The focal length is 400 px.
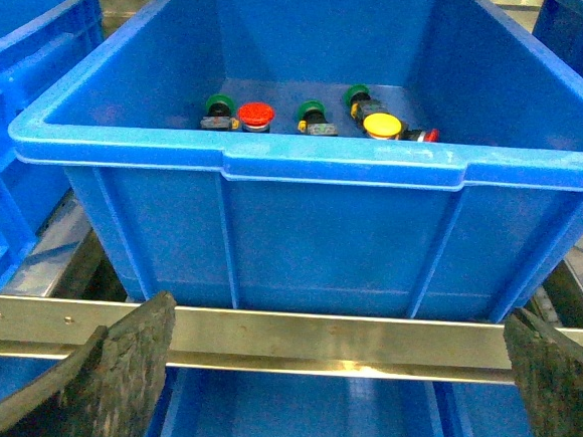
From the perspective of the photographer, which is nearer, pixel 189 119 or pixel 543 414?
pixel 543 414

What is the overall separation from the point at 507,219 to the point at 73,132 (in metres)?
0.240

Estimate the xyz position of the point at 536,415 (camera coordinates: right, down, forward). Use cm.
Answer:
(5.5, 4.4, 8.7)

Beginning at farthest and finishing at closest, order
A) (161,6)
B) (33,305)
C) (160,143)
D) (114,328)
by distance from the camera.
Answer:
1. (161,6)
2. (33,305)
3. (160,143)
4. (114,328)

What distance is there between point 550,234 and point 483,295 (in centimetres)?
7.0

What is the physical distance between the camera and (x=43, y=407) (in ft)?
0.208

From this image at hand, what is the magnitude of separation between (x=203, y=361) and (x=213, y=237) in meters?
0.118

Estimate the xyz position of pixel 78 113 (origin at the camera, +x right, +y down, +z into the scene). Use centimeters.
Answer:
(-12.9, -6.4, 24.6)

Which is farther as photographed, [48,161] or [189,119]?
[189,119]

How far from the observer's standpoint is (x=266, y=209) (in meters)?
0.229

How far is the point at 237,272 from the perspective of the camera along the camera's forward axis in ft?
0.902

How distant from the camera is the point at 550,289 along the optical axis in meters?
0.352

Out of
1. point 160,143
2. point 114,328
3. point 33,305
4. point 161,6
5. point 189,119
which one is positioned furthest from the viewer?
point 189,119

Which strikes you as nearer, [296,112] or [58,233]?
[58,233]

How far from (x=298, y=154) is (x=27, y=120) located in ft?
0.477

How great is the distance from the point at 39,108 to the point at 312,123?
1.153ft

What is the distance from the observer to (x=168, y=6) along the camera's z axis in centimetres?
39.1

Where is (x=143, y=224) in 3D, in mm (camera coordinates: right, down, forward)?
(-91, 4, 247)

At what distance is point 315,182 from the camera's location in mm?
196

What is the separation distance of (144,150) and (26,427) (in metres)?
0.155

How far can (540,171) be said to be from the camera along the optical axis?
19.1 centimetres

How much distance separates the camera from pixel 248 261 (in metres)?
0.266

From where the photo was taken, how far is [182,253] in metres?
0.266
